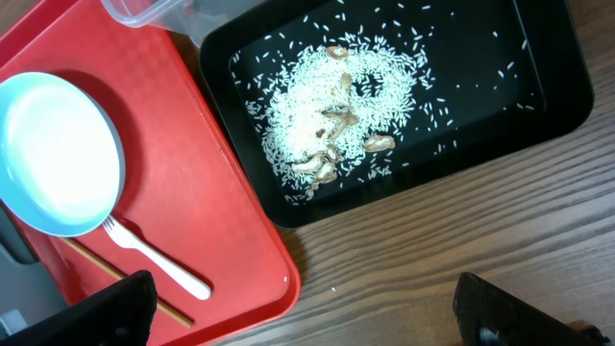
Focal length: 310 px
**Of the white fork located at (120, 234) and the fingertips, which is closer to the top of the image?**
The white fork located at (120, 234) is closer to the top edge than the fingertips.

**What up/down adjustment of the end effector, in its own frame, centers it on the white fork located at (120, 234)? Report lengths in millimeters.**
It's 146 millimeters down.

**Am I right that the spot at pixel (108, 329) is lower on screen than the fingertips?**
Yes.

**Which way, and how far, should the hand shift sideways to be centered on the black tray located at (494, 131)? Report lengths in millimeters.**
From here, 166 millimeters right.

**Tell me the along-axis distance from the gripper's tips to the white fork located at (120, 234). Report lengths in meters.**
Looks like 0.226 meters.

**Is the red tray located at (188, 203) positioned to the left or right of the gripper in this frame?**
I'd say left.

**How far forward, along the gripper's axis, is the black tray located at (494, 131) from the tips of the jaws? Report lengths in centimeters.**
19.3 centimeters ahead.

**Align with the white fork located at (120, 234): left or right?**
I'd say left.

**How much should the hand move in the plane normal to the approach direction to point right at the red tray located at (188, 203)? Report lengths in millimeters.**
The gripper should go 129 millimeters left and 103 millimeters down.

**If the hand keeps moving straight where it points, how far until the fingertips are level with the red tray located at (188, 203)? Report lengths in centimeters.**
22.7 centimeters in the pointing direction.

